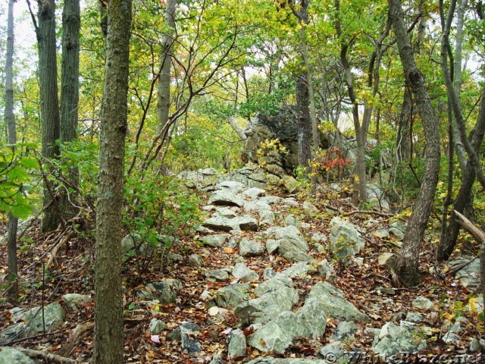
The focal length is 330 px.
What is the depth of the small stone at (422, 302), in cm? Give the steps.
Endpoints: (412, 300), (433, 306)
Physical size ~ 26.5 cm
Size in pixels = sqrt((433 - 412)**2 + (306 - 300)**2) = 22 px
Distance = focal length * physical size / size in pixels = 330 * 26.5 / 22 = 397.5 cm
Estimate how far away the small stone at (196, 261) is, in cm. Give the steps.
Endpoints: (188, 260), (202, 260)
Physical size ~ 22.8 cm
Size in pixels = 202 - 188 = 14 px
Distance = focal length * physical size / size in pixels = 330 * 22.8 / 14 = 537.4 cm
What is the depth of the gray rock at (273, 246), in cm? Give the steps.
Endpoints: (272, 238), (272, 254)
Physical size ~ 26.6 cm
Size in pixels = 254 - 238 = 16 px
Distance = focal length * physical size / size in pixels = 330 * 26.6 / 16 = 548.6 cm
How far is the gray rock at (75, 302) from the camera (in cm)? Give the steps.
Endpoints: (62, 299), (91, 299)
Physical size ~ 32.4 cm
Size in pixels = 91 - 62 = 29 px
Distance = focal length * physical size / size in pixels = 330 * 32.4 / 29 = 368.7 cm
